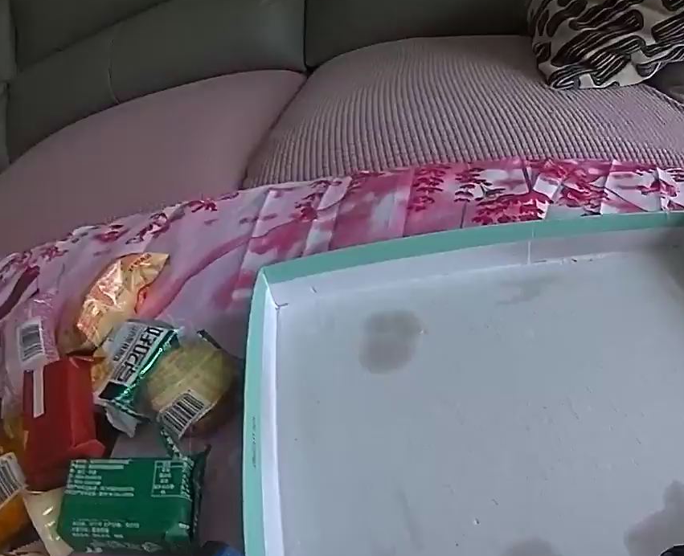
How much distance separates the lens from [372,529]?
0.188 m

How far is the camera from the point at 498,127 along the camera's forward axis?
0.473 m

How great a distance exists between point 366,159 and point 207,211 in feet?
0.513

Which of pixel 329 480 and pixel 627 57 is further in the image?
pixel 627 57

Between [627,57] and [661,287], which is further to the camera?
[627,57]

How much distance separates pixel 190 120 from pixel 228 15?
360mm

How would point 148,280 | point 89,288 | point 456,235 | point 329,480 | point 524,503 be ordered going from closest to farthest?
1. point 524,503
2. point 329,480
3. point 456,235
4. point 89,288
5. point 148,280

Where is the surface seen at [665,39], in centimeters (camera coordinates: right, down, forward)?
(35.1, -31.5, 45.1)

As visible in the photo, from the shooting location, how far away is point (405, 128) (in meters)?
0.502

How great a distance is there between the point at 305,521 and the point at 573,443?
0.128 meters

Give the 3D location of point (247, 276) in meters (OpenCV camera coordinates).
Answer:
(-0.066, -0.003, 0.345)

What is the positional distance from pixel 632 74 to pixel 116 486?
2.124ft

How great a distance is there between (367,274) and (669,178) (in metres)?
0.293

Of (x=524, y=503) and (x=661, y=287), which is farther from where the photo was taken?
(x=661, y=287)

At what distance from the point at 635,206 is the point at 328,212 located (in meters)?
0.242

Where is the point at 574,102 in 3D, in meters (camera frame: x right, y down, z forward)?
(0.245, -0.213, 0.495)

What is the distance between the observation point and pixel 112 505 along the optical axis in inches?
7.72

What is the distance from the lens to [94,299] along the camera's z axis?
0.318 metres

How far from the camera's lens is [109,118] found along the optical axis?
869mm

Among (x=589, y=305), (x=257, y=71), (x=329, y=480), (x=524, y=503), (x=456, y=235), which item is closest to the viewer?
(x=524, y=503)

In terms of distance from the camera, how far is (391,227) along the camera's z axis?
0.351 m

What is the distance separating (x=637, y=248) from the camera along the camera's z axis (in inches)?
11.58

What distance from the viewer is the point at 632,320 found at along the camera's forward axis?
24.8cm
